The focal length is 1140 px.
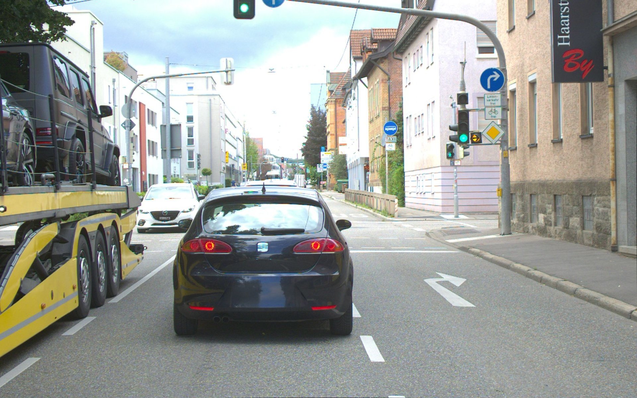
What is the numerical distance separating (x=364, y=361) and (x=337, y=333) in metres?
0.82

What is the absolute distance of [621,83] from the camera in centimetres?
1960

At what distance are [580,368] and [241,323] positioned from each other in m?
2.97

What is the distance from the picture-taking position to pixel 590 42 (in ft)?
65.3

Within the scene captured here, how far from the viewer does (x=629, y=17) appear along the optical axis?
1933 centimetres

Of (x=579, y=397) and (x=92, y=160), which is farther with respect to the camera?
(x=92, y=160)

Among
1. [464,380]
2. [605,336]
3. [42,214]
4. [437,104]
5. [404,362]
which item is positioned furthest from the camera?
[437,104]

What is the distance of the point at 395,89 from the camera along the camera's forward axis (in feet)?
221

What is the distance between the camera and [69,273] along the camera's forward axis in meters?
11.5

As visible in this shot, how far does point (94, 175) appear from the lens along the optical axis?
48.3 feet

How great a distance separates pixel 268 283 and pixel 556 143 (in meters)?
16.1

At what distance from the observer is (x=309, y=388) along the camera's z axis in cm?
859

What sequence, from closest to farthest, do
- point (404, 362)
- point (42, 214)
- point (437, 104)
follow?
point (404, 362) → point (42, 214) → point (437, 104)

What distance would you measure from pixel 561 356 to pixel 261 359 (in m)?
2.66

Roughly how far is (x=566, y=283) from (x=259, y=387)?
27.3 feet

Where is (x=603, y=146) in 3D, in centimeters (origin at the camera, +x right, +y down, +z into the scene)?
(535, -90, 2118)

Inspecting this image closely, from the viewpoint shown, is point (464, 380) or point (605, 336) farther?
point (605, 336)

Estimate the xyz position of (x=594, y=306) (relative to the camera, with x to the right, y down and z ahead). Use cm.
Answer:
(338, 135, 1384)

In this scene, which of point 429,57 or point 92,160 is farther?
point 429,57

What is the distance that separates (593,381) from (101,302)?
21.2 ft

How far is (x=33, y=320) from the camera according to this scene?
386 inches

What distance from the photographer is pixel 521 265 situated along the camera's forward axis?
19003 millimetres

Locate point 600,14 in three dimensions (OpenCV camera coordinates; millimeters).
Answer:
(4984, -3136, 19918)
